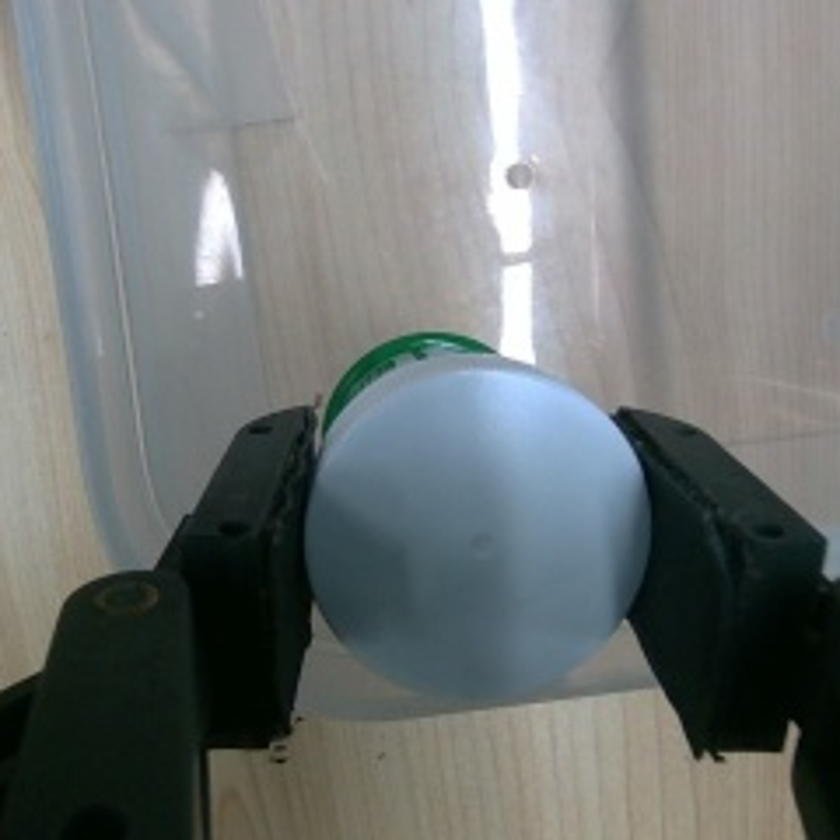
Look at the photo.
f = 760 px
Check whether the width of the white jar near (x=474, y=540) is under 9 centimetres. Yes.
What distance is the white jar near (x=474, y=540) from the camera at (centimeters)? Answer in a sentence. By my estimate, the white jar near (x=474, y=540) is 8.6 centimetres from the camera.
